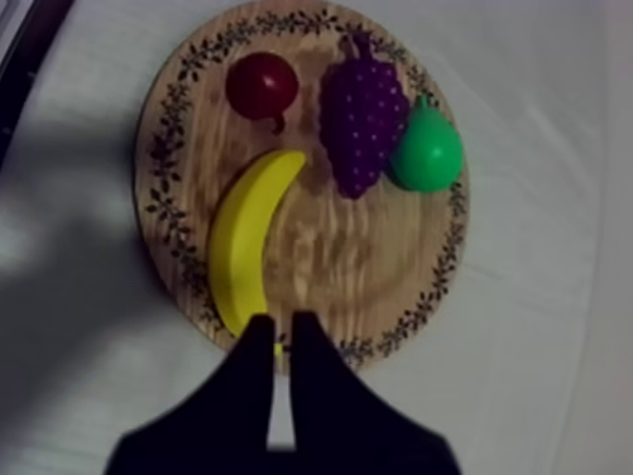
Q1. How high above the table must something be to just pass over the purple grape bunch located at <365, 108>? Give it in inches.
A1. approx. 1.8 inches

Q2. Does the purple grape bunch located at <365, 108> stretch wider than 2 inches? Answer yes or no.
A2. yes

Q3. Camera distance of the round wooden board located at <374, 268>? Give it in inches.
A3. approx. 15.8 inches

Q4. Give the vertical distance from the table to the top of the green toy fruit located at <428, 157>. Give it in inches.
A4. approx. 2.1 inches

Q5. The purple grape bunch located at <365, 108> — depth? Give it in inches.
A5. approx. 13.7 inches

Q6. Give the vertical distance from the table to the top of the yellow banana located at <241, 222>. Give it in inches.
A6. approx. 1.6 inches

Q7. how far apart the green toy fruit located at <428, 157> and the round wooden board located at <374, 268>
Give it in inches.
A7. approx. 4.0 inches

